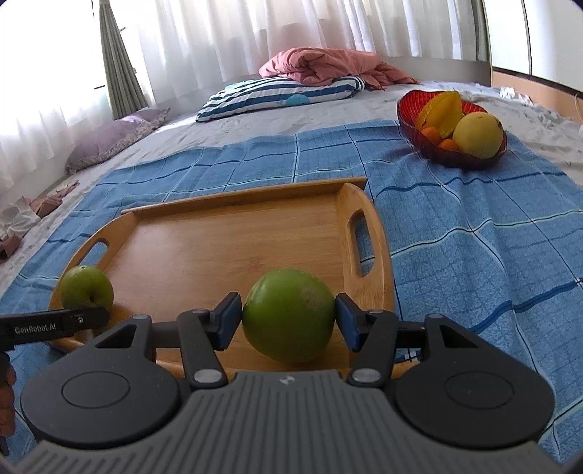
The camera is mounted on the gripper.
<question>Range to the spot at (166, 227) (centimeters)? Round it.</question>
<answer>35</answer>
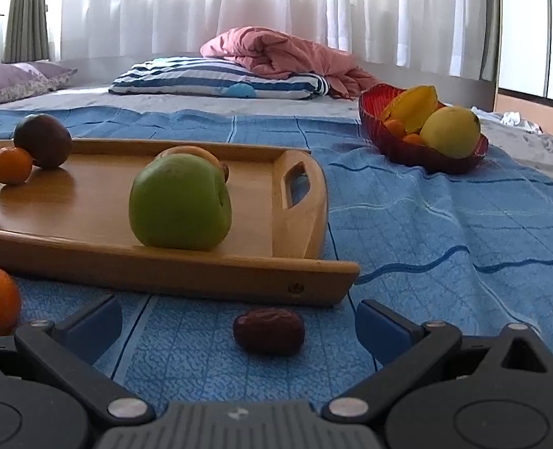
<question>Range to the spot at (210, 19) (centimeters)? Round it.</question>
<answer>151</answer>
